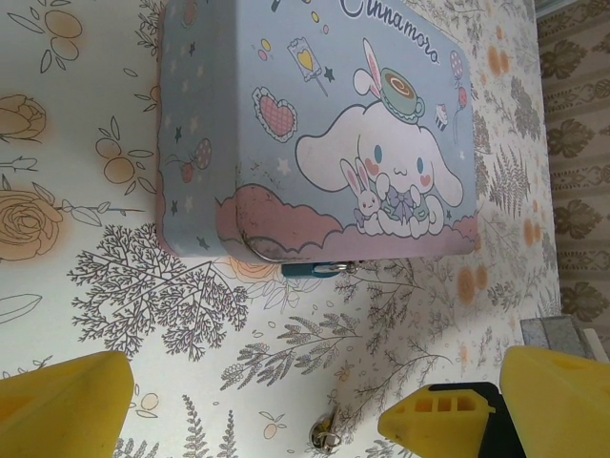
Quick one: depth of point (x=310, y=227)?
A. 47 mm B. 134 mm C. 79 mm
B
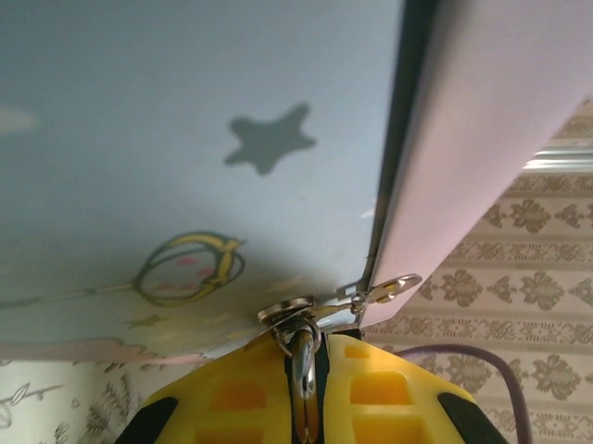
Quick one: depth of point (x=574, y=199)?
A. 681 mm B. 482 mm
A
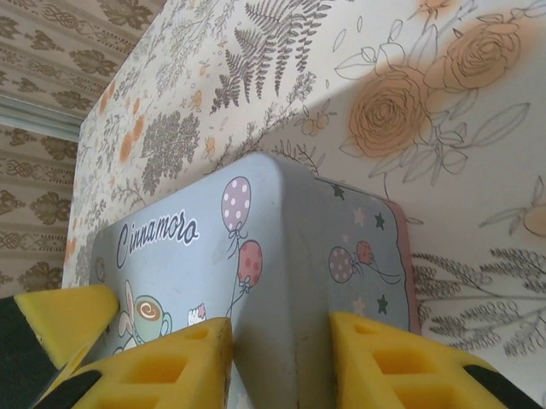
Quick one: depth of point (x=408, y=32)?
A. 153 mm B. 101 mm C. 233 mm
A
